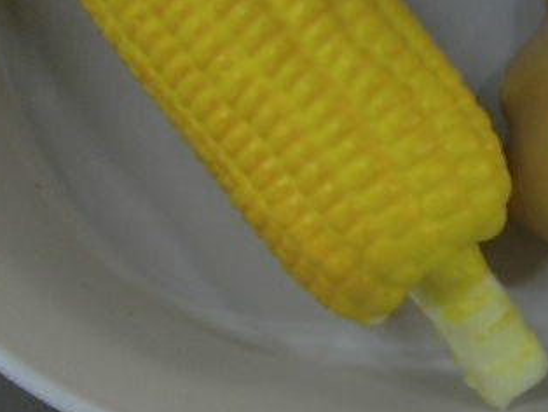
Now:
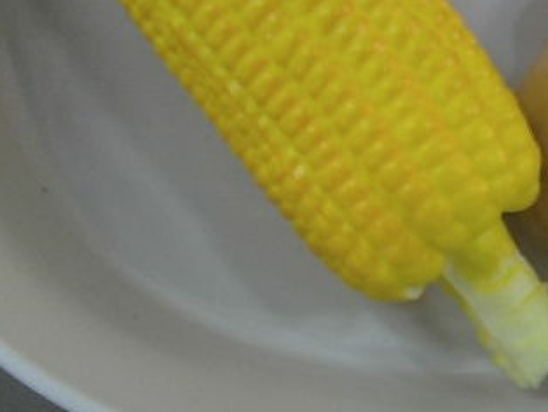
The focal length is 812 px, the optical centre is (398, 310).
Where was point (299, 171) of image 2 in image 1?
moved
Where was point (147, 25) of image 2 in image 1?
moved
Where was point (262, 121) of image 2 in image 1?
moved
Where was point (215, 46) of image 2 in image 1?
moved
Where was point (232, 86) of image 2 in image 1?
moved
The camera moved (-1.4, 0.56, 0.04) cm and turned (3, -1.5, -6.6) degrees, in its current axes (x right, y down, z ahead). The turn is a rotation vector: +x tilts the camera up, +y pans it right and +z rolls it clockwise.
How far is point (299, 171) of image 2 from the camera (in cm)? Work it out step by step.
Same point in image 1: it moved, so can't triangulate
Depth by eye ≈ 15.7 cm
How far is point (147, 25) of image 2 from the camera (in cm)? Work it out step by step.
Same point in image 1: it moved, so can't triangulate
Depth by eye ≈ 16.1 cm
